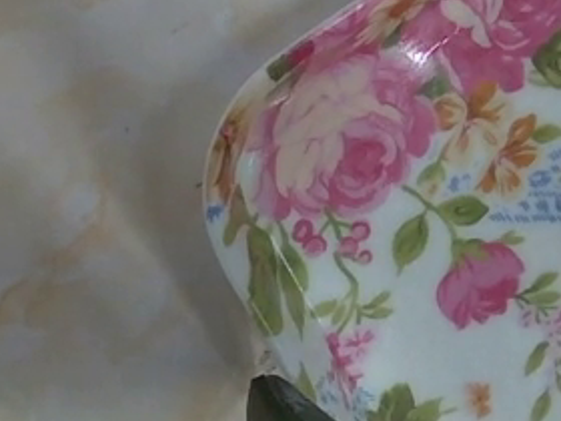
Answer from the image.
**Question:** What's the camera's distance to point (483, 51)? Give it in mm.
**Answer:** 151 millimeters

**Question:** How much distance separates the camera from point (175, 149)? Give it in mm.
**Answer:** 143 millimeters

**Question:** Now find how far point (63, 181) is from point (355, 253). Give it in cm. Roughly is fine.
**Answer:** 5 centimeters

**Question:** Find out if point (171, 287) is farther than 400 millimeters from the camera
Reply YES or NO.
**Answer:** NO

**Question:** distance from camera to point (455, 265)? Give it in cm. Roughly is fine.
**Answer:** 16 centimeters

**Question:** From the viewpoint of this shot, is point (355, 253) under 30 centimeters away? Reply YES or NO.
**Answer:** YES

